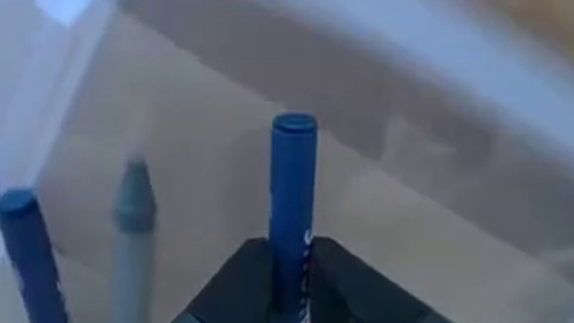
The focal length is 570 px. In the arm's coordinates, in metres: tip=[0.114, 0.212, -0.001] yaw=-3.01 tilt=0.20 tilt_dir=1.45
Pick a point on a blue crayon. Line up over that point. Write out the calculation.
Blue crayon: at (290, 227)
Where the gripper would land: (294, 233)
Error right in the image ~ -0.001 m
Error up in the image ~ 0.014 m
Image right, in the arm's axes = (cos(yaw), sin(yaw)) = (cos(-3.01), sin(-3.01)) = (-0.991, -0.131)
Image up, in the arm's axes = (-sin(yaw), cos(yaw)) = (0.131, -0.991)
Move = error right * image right + error up * image up = -0.001 * (-0.991, -0.131) + 0.014 * (0.131, -0.991) = (0.003, -0.014) m
Target = tip + move = (0.114, 0.212) + (0.003, -0.014) = (0.117, 0.198) m
Distance to move = sqrt(0.003**2 + (-0.014)**2) = 0.014 m
Lined up to begin with (within 0.02 m)? 0.014 < 0.02, so yes
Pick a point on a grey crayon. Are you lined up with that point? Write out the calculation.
Grey crayon: at (129, 243)
Where the gripper would land: (294, 233)
Error right in the image ~ -0.034 m
Error up in the image ~ -0.003 m
Image right, in the arm's axes = (cos(yaw), sin(yaw)) = (cos(-3.01), sin(-3.01)) = (-0.991, -0.131)
Image up, in the arm's axes = (-sin(yaw), cos(yaw)) = (0.131, -0.991)
Move = error right * image right + error up * image up = -0.034 * (-0.991, -0.131) + (-0.003) * (0.131, -0.991) = (0.033, 0.007) m
Target = tip + move = (0.114, 0.212) + (0.033, 0.007) = (0.147, 0.219) m
Distance to move = sqrt(0.033**2 + 0.007**2) = 0.034 m
Lined up (within 0.02 m)? 0.034 >= 0.02, so no
